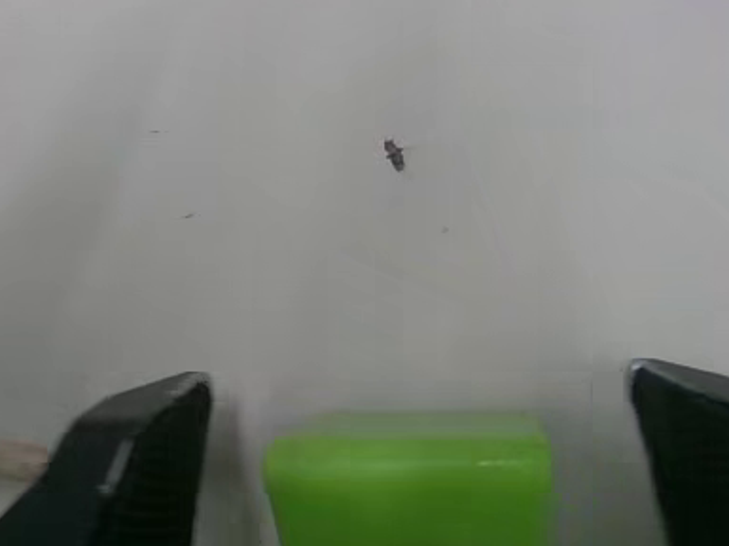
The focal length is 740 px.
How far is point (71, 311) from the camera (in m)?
0.121
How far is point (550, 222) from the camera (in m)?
0.114
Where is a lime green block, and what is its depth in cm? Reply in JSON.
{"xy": [413, 533], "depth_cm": 8.2}
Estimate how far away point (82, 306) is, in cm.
12.1
